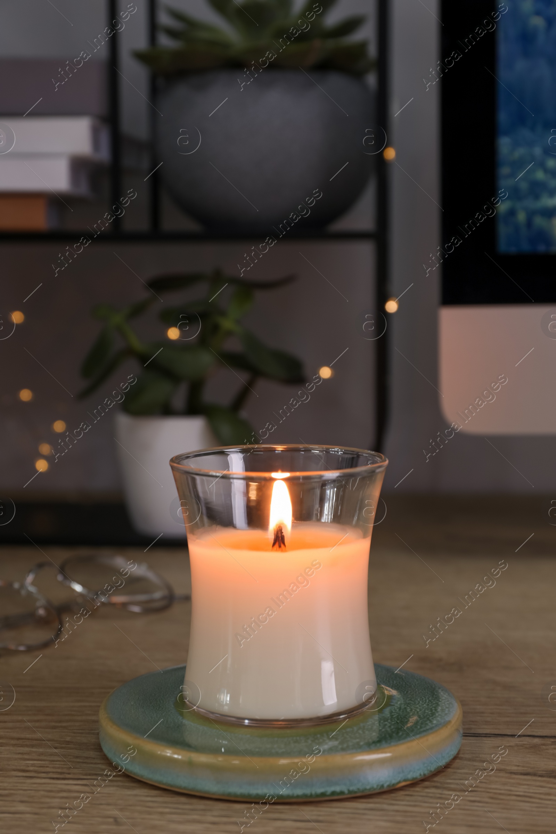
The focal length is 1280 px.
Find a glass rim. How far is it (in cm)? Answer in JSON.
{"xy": [278, 446], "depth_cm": 52.0}
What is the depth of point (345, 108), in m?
0.839
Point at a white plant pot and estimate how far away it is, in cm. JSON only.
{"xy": [154, 468], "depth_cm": 82.9}
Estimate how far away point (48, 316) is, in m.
1.013
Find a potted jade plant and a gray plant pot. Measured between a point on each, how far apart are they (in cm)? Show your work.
Potted jade plant: pixel (179, 384), depth ≈ 83.3 cm
Gray plant pot: pixel (266, 147), depth ≈ 83.1 cm
Gap in the image plane ≈ 16.5 cm
Depth gap = 83.3 - 83.1 = 0.2 cm
Straight-line distance = sqrt(gap in the image plane^2 + depth gap^2) = sqrt(16.5^2 + 0.2^2) = 16.5 cm
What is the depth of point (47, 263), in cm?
101.2
